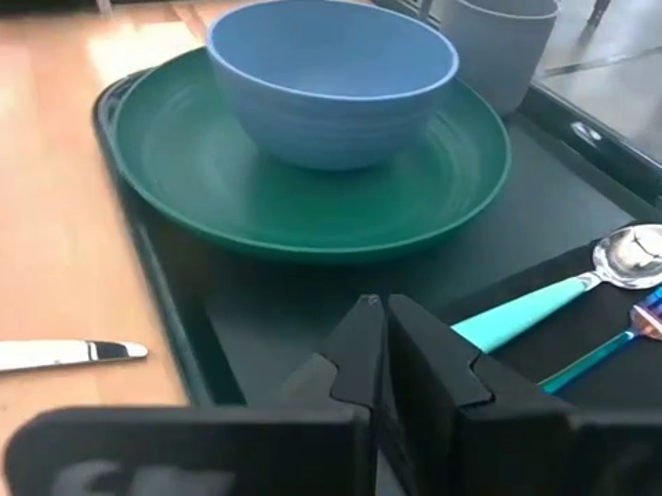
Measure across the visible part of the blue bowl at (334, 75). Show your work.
Physical size ≈ 12.2 cm
Edges: (219, 85), (447, 85)
Size in the image = 447 − 219 = 228 px
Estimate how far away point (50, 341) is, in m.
0.20
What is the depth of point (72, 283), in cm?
22.6
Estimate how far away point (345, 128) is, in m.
0.23
